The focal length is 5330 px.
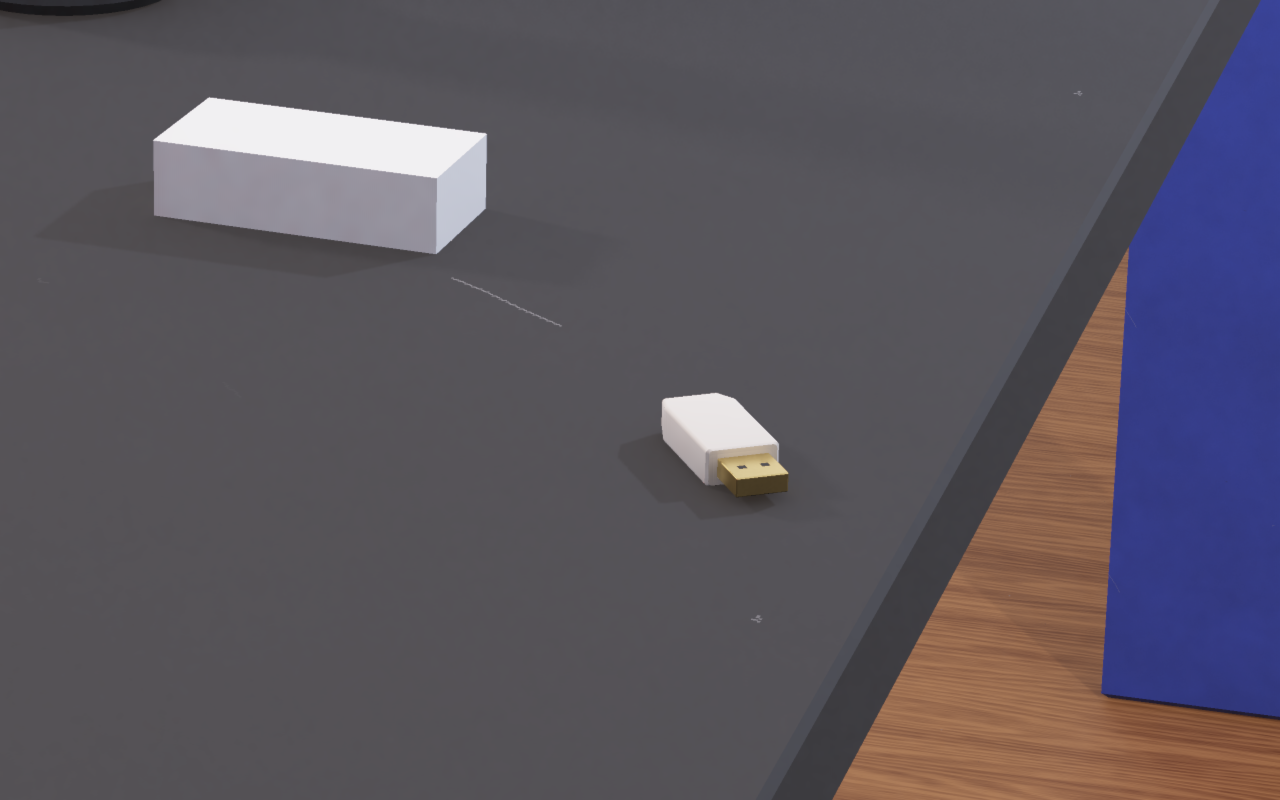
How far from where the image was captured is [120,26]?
56.81 inches

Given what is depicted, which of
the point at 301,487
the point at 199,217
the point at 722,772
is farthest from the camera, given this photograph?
the point at 199,217

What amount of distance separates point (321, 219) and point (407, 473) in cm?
15.0

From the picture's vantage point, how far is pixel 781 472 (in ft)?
3.749

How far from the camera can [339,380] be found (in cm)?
120.4

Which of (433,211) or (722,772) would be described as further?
(433,211)

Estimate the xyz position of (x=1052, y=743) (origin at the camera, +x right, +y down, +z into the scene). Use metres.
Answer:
(0.247, 0.206, 3.188)

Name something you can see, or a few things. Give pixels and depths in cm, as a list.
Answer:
- block (320, 175): 128.5 cm

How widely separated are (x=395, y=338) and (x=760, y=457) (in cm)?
11.8

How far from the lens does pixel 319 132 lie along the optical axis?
130.5cm

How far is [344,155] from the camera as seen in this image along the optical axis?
4.230ft

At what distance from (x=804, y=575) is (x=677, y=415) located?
0.235 ft

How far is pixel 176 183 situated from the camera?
1.298 m

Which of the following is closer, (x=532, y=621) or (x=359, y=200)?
(x=532, y=621)

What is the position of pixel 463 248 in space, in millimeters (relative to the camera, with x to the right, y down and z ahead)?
(-43, -37, 1287)

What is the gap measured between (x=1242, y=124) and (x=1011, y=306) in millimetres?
1860

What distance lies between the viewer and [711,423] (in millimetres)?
1162

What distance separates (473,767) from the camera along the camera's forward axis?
101.9 centimetres
